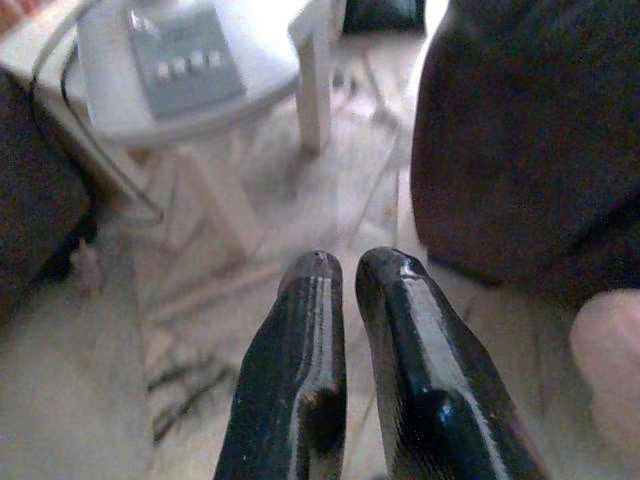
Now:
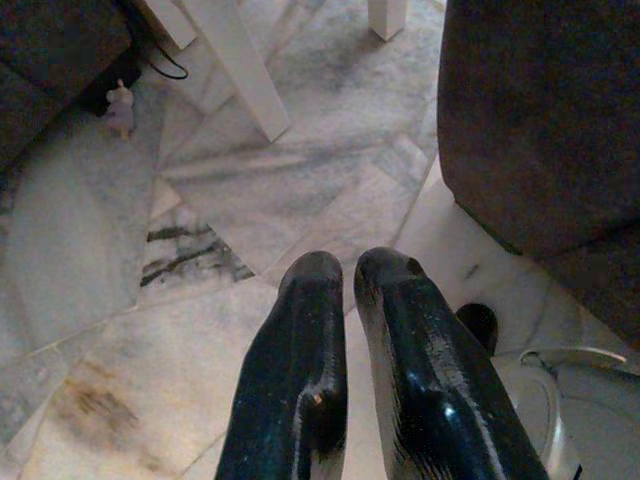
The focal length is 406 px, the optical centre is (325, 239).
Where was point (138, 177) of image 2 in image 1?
[121, 330]
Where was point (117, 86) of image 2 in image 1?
[79, 248]
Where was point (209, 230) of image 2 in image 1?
[213, 360]
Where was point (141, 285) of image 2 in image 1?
[154, 443]
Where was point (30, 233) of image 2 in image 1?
[1, 431]
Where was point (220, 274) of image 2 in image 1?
hidden
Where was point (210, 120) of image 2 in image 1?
[183, 254]
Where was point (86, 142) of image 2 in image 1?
[52, 312]
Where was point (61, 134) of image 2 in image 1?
[21, 312]
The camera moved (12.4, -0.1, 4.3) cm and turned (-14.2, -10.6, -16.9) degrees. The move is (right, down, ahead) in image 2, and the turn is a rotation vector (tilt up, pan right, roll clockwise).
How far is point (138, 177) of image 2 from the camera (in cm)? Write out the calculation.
Match in image 1: (121, 330)
Lens distortion: small
With the camera's turn undone = (121, 330) rotated by (14.2, 10.6, 16.9) degrees = (207, 179)
Shift in x = 207 - 138 = 69 px
Pixels from centre = 207 - 325 = -118 px
Depth = (focal length * move right - pixels from centre * move ahead) / shift = (406 * 12.4 - (-118) * 4.3) / 69 = (5034.4 - (-507.4)) / 69 = 5541.8 / 69 = 80.3 cm
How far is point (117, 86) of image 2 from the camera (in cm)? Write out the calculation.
Match in image 1: (79, 248)
Lens distortion: small
With the camera's turn undone = (79, 248) rotated by (14.2, 10.6, 16.9) degrees = (185, 91)
Shift in x = 185 - 117 = 68 px
Pixels from centre = 185 - 325 = -140 px
Depth = (focal length * move right - pixels from centre * move ahead) / shift = (406 * 12.4 - (-140) * 4.3) / 68 = (5034.4 - (-602)) / 68 = 5636.4 / 68 = 82.9 cm
